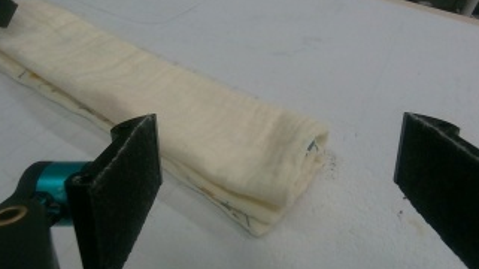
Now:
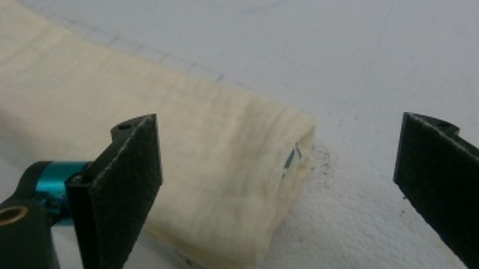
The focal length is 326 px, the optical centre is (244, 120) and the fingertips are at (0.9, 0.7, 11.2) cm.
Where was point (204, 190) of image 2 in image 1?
[249, 164]
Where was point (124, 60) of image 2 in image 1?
[191, 76]
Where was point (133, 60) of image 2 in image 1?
[198, 77]
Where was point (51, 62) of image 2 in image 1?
[141, 72]
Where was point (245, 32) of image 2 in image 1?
[274, 68]
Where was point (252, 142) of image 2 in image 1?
[284, 136]
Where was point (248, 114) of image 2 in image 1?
[281, 120]
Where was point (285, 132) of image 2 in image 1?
[309, 129]
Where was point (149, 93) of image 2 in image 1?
[210, 100]
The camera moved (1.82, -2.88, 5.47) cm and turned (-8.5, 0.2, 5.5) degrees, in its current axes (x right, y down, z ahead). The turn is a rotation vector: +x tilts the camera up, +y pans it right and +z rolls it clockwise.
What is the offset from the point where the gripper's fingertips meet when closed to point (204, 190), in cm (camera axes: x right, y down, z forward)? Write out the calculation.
Match in image 1: (249, 164)
Lens distortion: small
Corrected for the turn = (249, 164) rotated by (8.5, -0.2, -5.5) degrees = (250, 115)
Shift in y = 115 − 190 = -75 px
Pixels from centre = 115 − 120 = -5 px
Depth = (focal length × move down − pixels from centre × move ahead) ÷ shift = (326 × (-2.88) − (-5) × 5.47) ÷ (-75) = (-938.88 − (-27.35)) ÷ (-75) = -911.53 ÷ (-75) = 12.2 cm
Right of the camera = (x − centre x) × depth ÷ focal length = (204 − 244) × 12.2 ÷ 326 = -1.5 cm
Down from the camera = (y − centre y) × depth ÷ focal length = (190 − 120) × 12.2 ÷ 326 = 2.6 cm
From the fingertips = (right, down, depth) − fingertips = (-1.5, 2.6, 12.2) − (0.9, 0.7, 11.2) = (-2.4, 1.9, 1.0) cm
If I closed now, would that point be between the fingertips? no
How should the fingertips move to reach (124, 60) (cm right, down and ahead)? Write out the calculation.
Match in image 1: (191, 76)
Lens distortion: small
Corrected for the turn = (191, 76) rotated by (8.5, -0.2, -5.5) degrees = (182, 31)
Shift in x = 182 − 124 = 58 px
Pixels from centre = 182 − 244 = -62 px
Depth = (focal length × move right − pixels from centre × move ahead) ÷ shift = (326 × 1.82 − (-62) × 5.47) ÷ 58 = (593.32 − (-339.14)) ÷ 58 = 932.46 ÷ 58 = 16.1 cm
Right of the camera = (x − centre x) × depth ÷ focal length = (124 − 244) × 16.1 ÷ 326 = -5.9 cm
Down from the camera = (y − centre y) × depth ÷ focal length = (60 − 120) × 16.1 ÷ 326 = -3.0 cm
From the fingertips = (right, down, depth) − fingertips = (-5.9, -3.0, 16.1) − (0.9, 0.7, 11.2) = (-6.8, -3.7, 4.9) cm
If I closed now, would that point be between the fingertips? no
